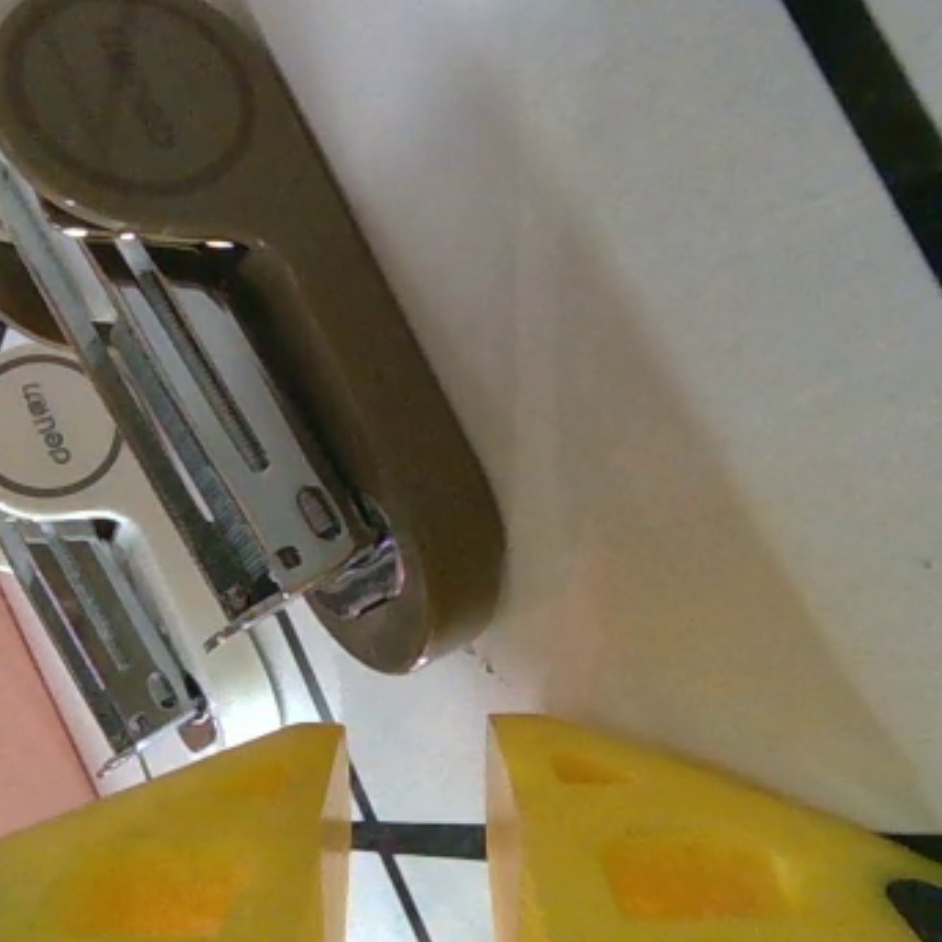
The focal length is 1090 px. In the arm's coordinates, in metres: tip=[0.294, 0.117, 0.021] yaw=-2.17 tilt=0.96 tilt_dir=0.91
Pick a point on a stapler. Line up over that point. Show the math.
Stapler: at (113, 149)
Spot straight below the gripper: (514, 721)
Gap right in the picture ≈ -0.027 m
Gap up in the picture ≈ 0.050 m
Picture right, in the arm's axes = (cos(yaw), sin(yaw)) = (cos(-2.17), sin(-2.17)) = (-0.564, -0.826)
Picture up, in the arm's axes = (-sin(yaw), cos(yaw)) = (0.826, -0.564)
Move = gap right · picture right + gap up · picture up = -0.027 · (-0.564, -0.826) + 0.050 · (0.826, -0.564) = (0.057, -0.006) m
Goal = tip + move = (0.294, 0.117) + (0.057, -0.006) = (0.351, 0.111) m
Distance to move = √(0.057² + (-0.006)²) = 0.057 m
Already lined up (within 0.02 m)? 0.057 ≥ 0.02, so no
